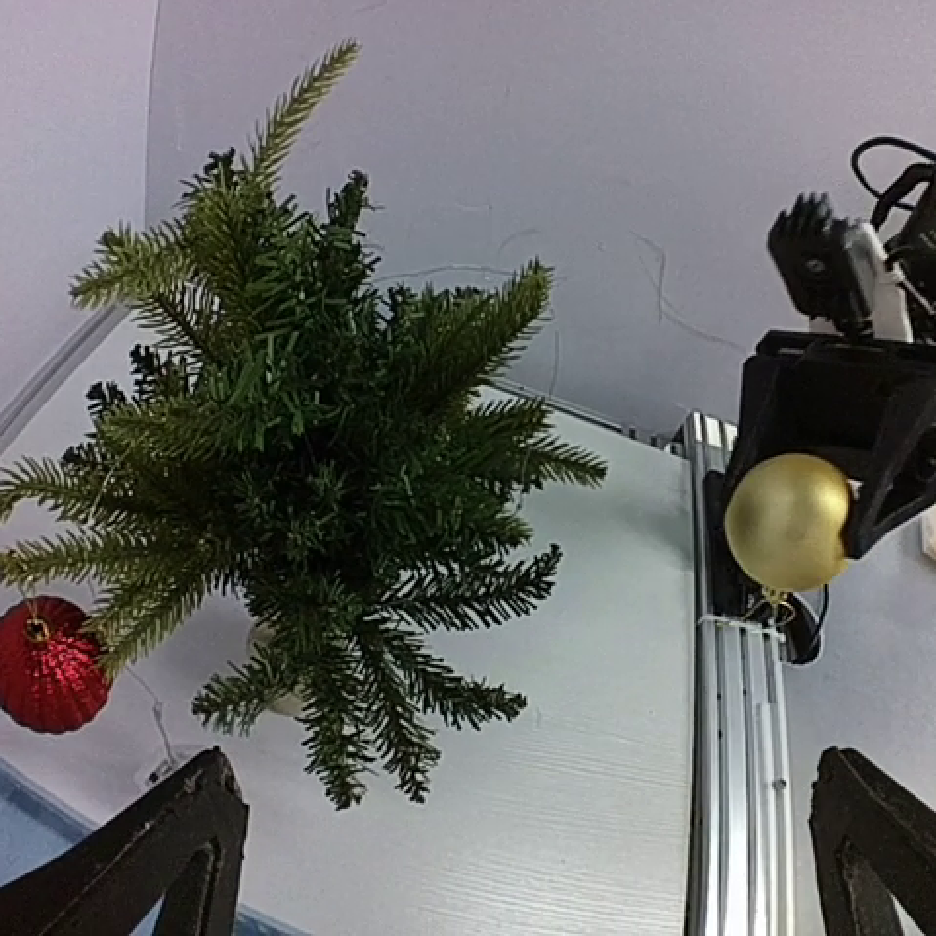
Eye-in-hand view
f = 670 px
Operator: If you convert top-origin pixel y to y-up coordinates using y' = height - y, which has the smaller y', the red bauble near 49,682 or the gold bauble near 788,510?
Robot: the red bauble
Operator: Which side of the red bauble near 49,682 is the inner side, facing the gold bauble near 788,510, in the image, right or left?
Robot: right
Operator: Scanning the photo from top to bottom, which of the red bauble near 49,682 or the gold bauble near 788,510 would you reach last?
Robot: the red bauble
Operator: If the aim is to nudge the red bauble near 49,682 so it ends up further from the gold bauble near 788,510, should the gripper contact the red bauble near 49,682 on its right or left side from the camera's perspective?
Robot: right
